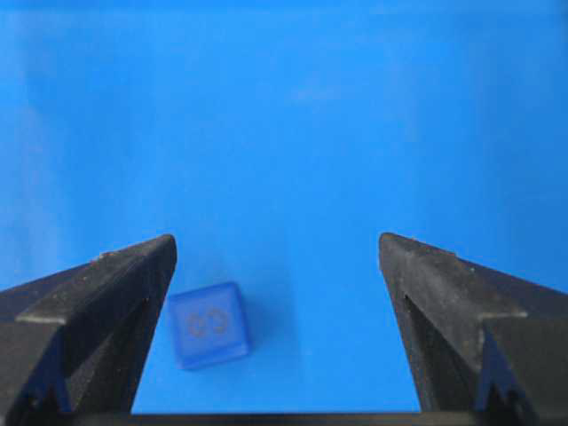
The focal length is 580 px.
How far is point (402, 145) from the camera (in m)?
0.381
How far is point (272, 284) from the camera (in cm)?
35.2
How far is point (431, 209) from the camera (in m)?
0.371
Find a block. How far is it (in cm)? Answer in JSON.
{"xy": [209, 323], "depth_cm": 30.0}
